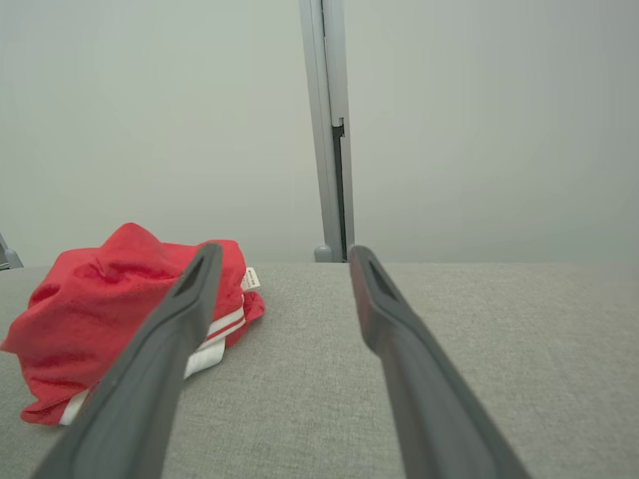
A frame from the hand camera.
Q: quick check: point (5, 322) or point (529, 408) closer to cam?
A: point (529, 408)
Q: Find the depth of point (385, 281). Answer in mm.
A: 93 millimeters
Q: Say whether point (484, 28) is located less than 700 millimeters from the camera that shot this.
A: yes
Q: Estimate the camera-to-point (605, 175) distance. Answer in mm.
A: 559 millimeters
